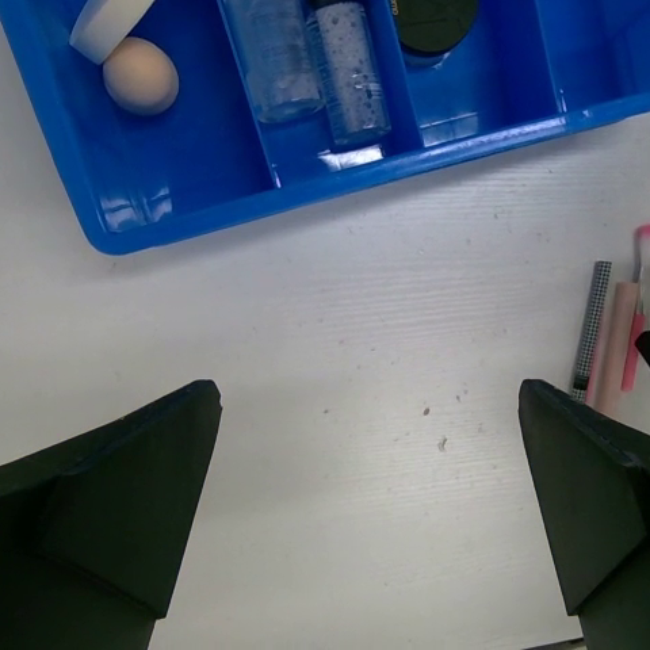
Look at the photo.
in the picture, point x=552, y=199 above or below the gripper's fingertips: Above.
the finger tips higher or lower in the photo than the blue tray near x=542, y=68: Lower.
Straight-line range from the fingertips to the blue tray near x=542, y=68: 0.243 m.
